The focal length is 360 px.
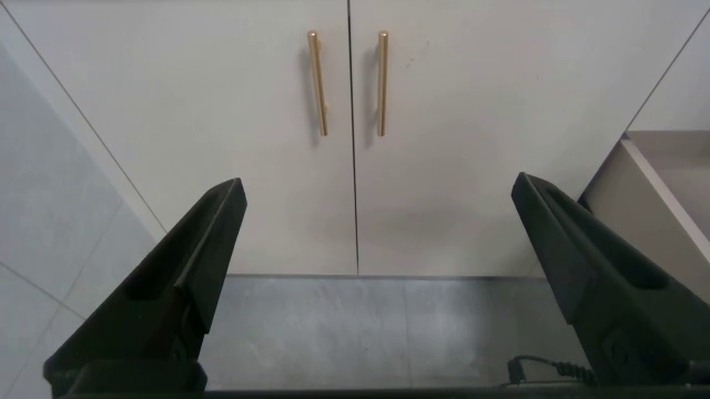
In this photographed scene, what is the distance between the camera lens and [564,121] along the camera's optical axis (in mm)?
512

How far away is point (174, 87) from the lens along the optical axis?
0.482 metres

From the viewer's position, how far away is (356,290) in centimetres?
94.9

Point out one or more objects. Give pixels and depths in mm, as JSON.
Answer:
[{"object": "cabinet doors", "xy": [444, 166], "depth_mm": 586}]

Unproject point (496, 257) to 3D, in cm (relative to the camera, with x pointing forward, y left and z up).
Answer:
(79.4, -32.3, -11.9)

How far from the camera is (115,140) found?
0.557m

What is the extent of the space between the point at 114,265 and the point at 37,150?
24.1 cm

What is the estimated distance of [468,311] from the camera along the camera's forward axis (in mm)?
903

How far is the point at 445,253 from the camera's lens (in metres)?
0.783

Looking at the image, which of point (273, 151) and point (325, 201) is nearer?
point (273, 151)

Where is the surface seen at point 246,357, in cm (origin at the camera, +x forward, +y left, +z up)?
(84.3, 24.1, -36.0)

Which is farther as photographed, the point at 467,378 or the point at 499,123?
the point at 467,378

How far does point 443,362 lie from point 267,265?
0.461m

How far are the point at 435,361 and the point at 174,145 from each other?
705 mm

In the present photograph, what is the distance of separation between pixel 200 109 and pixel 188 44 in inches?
3.69

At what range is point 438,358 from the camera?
831mm

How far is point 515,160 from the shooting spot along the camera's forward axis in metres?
0.570

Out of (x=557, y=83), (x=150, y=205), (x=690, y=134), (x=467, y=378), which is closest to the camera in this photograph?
(x=557, y=83)
